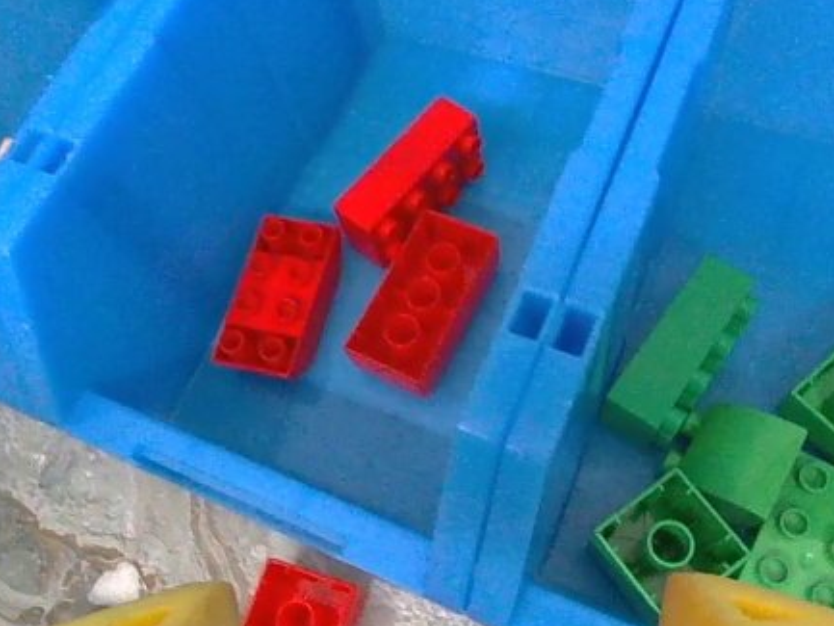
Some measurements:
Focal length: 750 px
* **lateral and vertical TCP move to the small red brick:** Left by 0.047 m, down by 0.119 m
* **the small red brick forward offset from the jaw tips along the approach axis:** 0.114 m
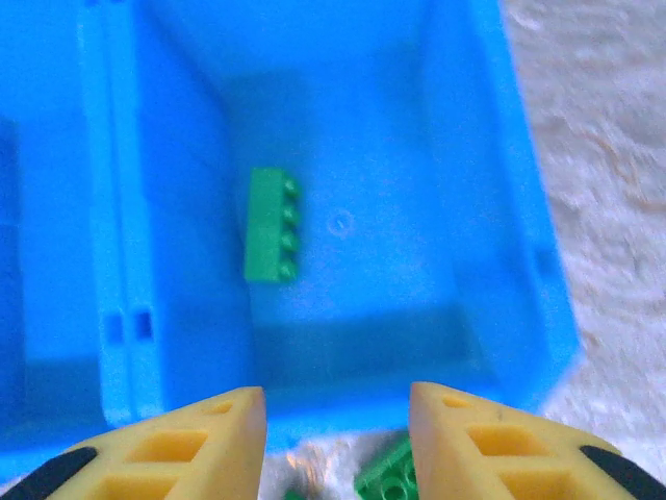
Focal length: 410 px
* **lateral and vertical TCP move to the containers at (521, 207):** Right by 0.063 m, up by 0.027 m
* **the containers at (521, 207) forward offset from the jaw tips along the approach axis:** 0.060 m
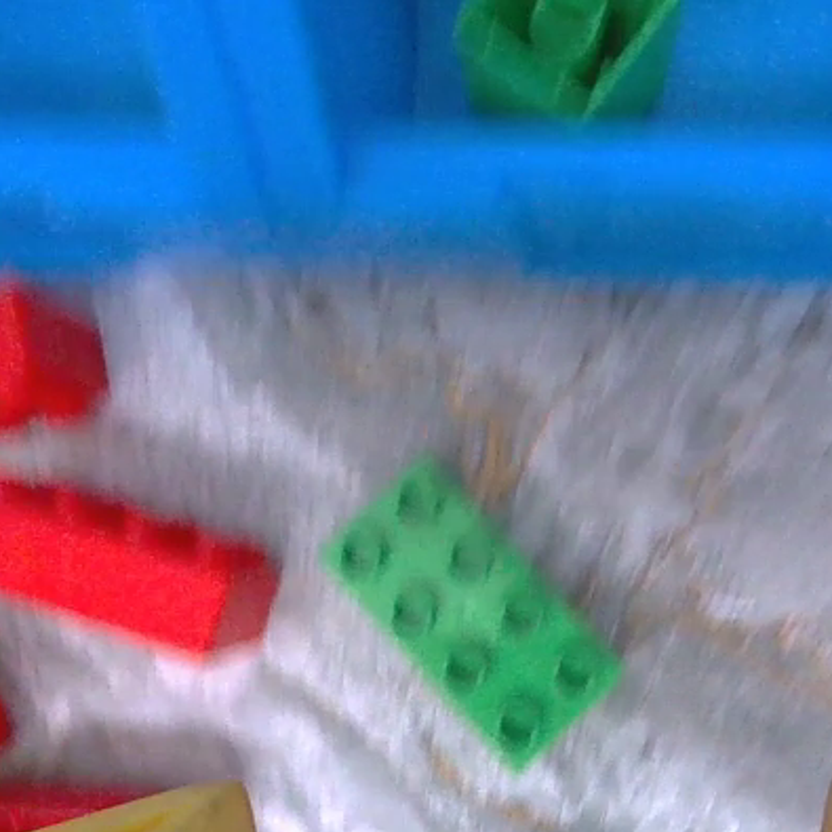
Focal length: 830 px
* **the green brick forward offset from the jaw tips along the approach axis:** 0.078 m
